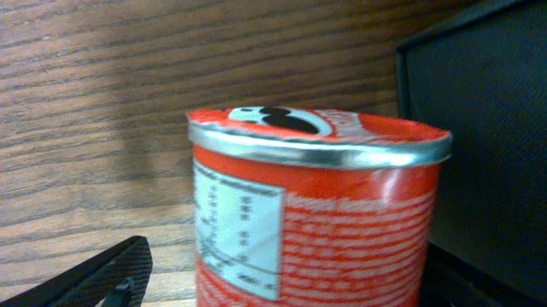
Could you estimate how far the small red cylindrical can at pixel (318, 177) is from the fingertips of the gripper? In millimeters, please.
About 52 mm

